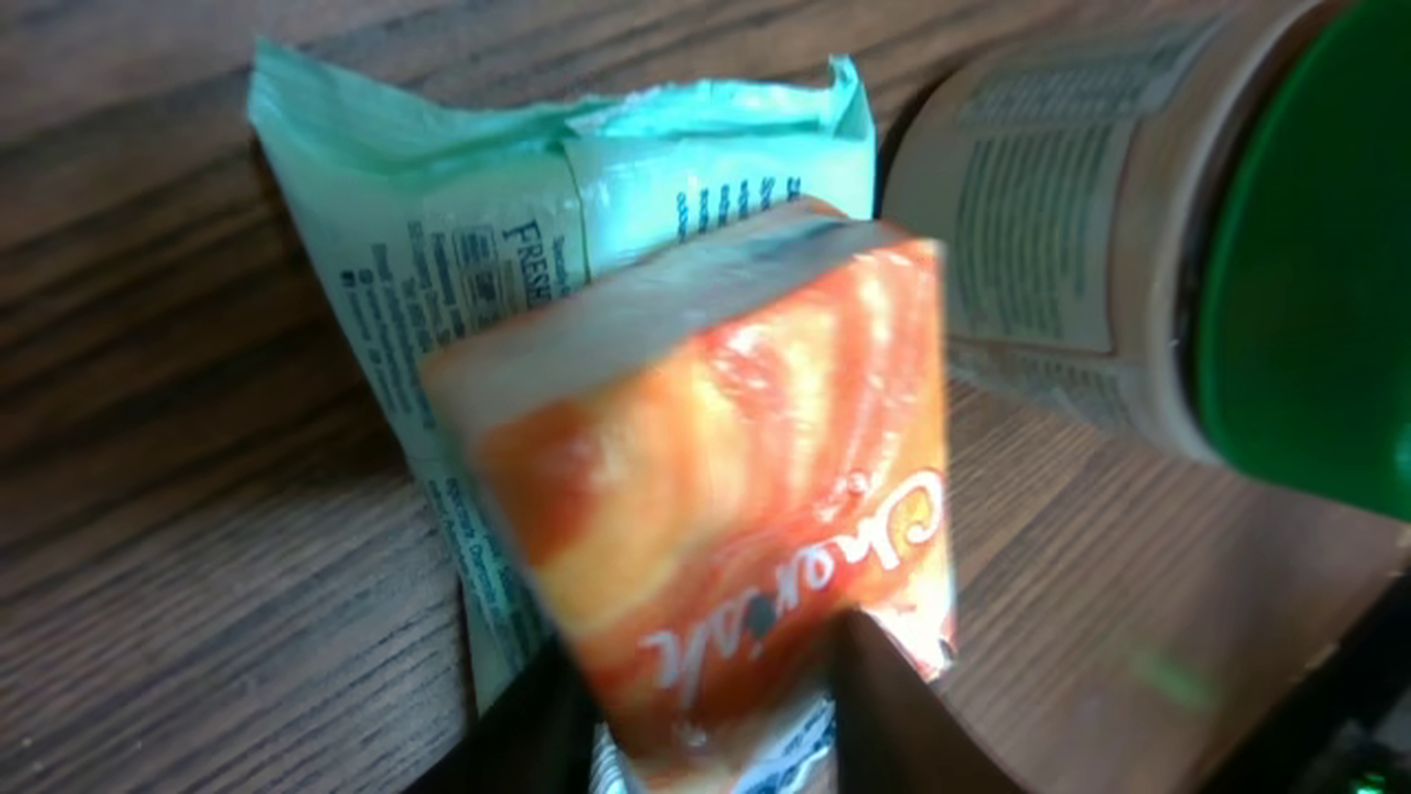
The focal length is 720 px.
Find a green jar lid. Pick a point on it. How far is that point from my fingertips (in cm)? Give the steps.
Where the fingertips would meet: pixel (700, 653), depth ≈ 9.5 cm
Green jar lid: pixel (1301, 365), depth ≈ 8.1 cm
Ahead = object depth − fingertip depth = 8.1 − 9.5 = -1.4 cm
Right of the fingertips ≈ 6.9 cm
Down from the fingertips ≈ -3.8 cm
Total distance = √(ahead² + right² + down²) = √((-1.4)² + 6.9² + (-3.8)²) = 8.0 cm
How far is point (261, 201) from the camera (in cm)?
9.1
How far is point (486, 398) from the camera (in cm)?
6.7
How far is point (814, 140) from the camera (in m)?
0.092
